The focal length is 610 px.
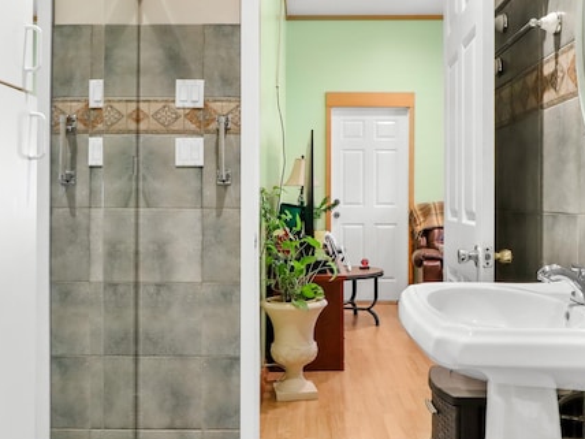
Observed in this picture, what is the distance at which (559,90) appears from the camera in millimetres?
1860

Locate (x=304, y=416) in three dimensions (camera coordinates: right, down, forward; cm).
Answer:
(6, 102, 313)

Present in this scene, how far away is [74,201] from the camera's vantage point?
1832 mm

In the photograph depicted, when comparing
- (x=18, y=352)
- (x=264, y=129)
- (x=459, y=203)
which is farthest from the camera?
(x=264, y=129)

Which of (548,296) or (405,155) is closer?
(548,296)

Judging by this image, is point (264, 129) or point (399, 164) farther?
point (399, 164)

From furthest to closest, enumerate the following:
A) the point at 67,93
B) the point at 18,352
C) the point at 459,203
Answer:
the point at 459,203
the point at 67,93
the point at 18,352

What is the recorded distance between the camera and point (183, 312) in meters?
2.56

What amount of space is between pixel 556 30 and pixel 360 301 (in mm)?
4746

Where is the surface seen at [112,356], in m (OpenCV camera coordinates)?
(-0.70, 0.53, 2.38)

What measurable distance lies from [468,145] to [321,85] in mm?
4364

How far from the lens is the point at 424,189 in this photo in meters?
6.33

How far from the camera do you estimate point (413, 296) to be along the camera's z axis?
1391mm

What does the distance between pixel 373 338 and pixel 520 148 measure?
2.87 m

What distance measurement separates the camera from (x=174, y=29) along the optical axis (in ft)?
8.37

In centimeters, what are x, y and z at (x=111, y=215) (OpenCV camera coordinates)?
(-69, -2, 235)

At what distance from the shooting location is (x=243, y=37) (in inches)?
99.0

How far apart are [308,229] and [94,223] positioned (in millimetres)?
2338

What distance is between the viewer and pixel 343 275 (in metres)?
3.99

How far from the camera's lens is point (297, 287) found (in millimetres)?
3385

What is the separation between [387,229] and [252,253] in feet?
13.3

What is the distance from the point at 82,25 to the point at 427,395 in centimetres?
262

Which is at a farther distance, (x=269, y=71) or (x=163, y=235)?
(x=269, y=71)
